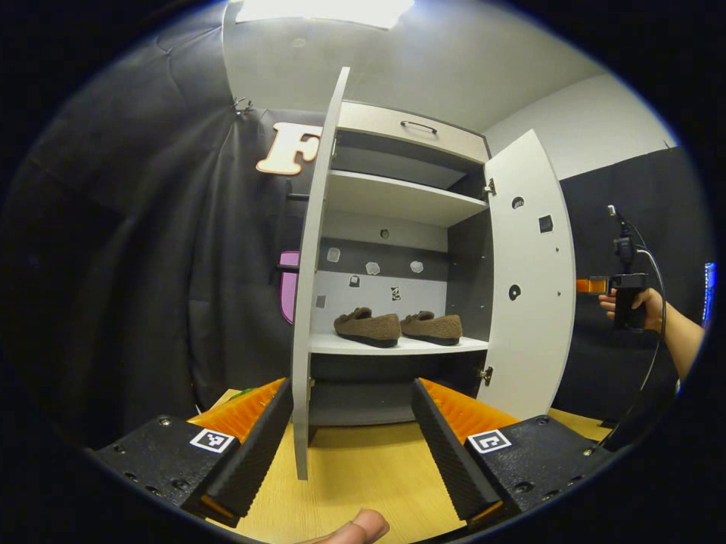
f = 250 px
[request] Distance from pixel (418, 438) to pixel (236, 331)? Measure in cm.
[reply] 70.6
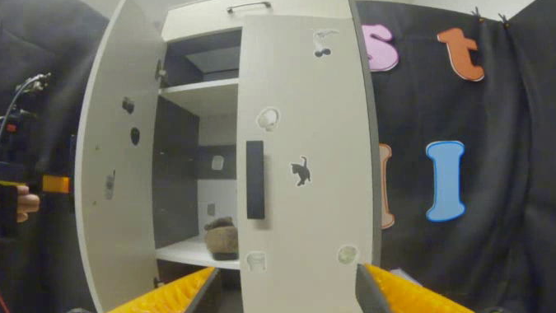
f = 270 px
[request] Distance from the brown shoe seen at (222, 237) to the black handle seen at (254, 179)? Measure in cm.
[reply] 22.4
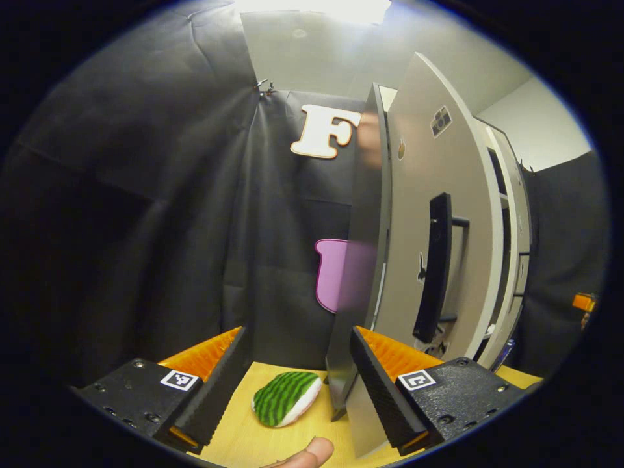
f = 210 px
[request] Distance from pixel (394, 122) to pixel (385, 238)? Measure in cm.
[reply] 29.1
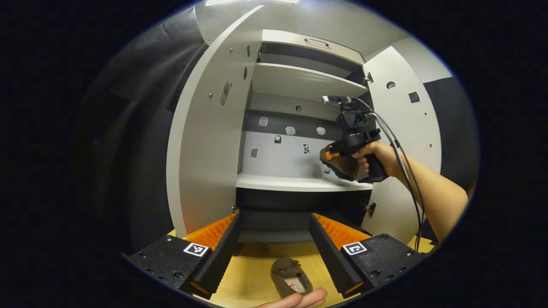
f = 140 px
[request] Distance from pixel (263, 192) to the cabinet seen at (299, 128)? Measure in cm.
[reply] 38.1
